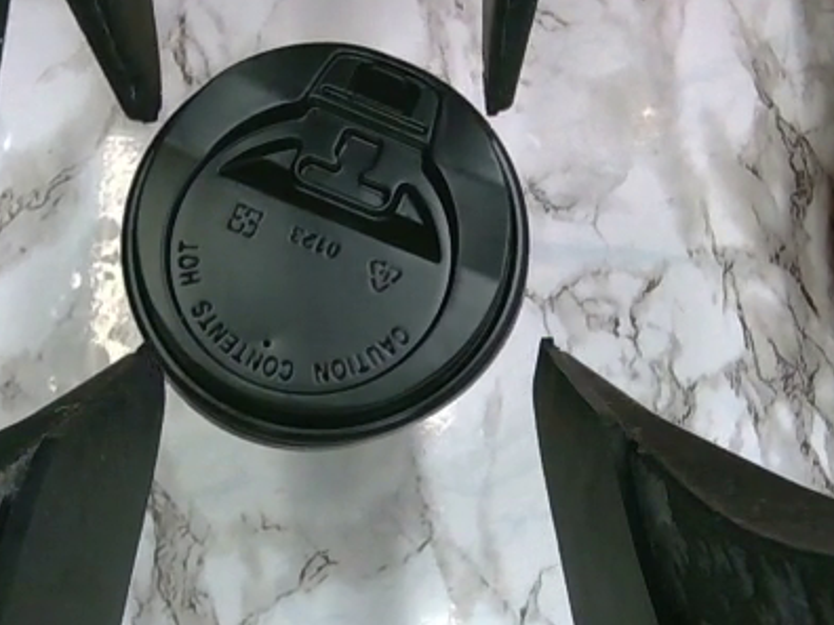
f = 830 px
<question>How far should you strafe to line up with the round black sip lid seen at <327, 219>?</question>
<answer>4 mm left</answer>
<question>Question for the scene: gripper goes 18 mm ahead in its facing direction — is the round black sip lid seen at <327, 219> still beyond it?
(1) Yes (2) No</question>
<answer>1</answer>
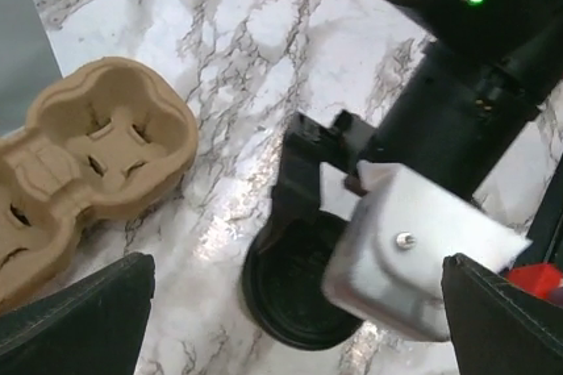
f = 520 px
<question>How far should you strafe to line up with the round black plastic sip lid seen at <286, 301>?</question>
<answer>13 mm left</answer>
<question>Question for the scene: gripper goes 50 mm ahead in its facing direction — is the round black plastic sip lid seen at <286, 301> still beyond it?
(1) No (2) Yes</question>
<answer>2</answer>
